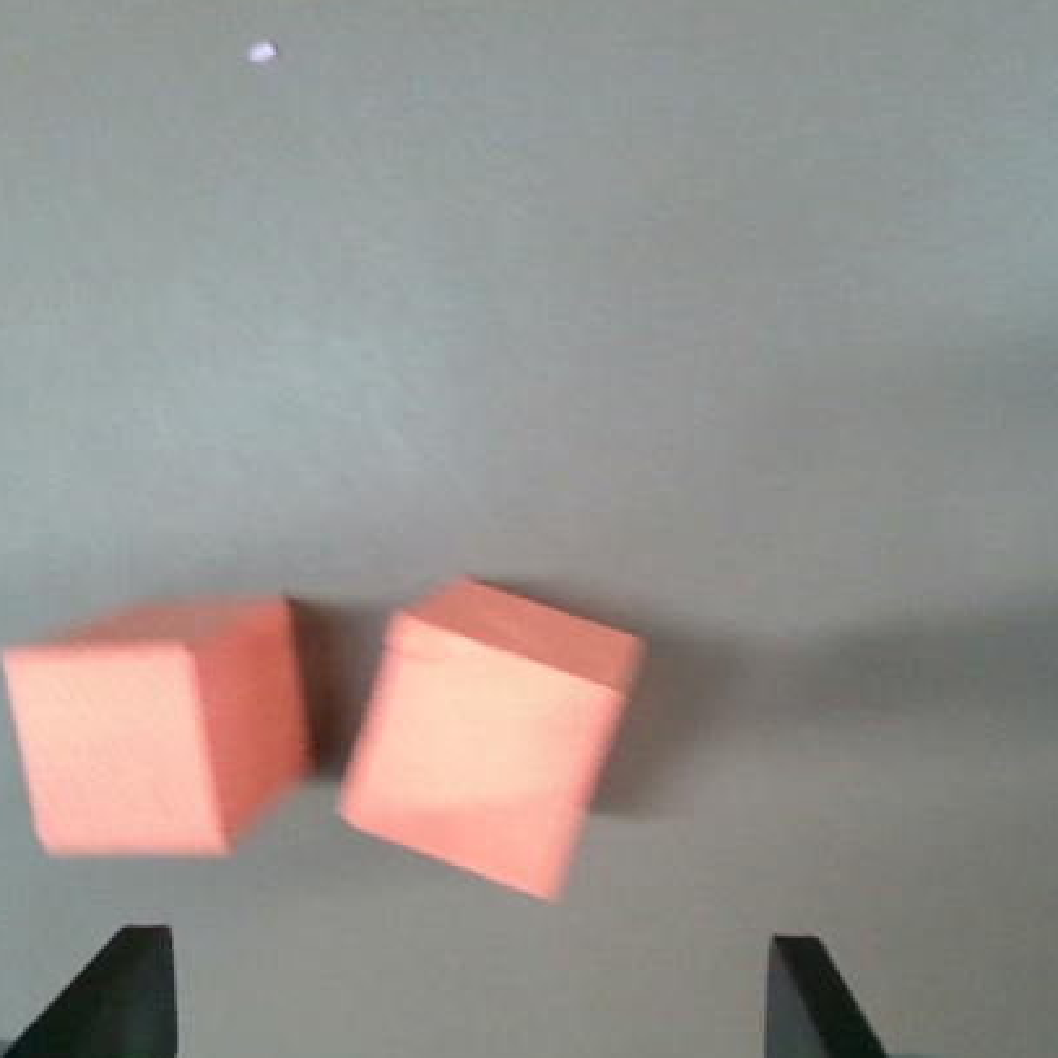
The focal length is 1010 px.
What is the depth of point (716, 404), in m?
0.288
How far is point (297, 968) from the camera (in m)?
0.356
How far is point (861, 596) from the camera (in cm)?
29.2
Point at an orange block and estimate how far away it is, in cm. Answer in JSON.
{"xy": [159, 723], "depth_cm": 27.6}
